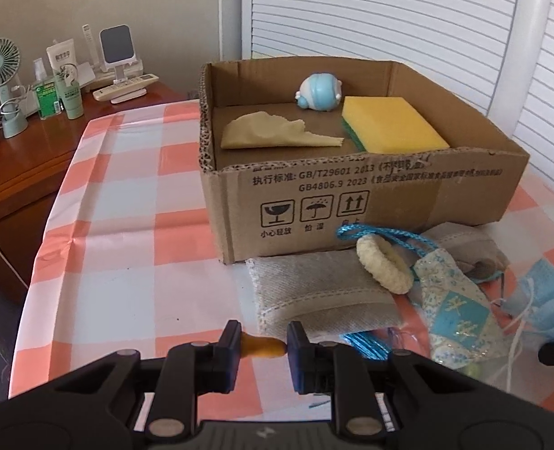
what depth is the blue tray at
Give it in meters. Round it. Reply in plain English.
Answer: I can't spot any blue tray.
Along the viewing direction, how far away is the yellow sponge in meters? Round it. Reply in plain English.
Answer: That's 0.28 metres.
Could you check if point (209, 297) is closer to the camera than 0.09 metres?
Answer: no
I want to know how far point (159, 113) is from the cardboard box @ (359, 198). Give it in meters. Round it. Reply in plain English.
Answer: Around 0.30 metres, point to point.
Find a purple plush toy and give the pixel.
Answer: The camera can't see the purple plush toy from here.
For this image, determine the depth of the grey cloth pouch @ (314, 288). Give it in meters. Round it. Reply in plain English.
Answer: It's 0.19 metres away.
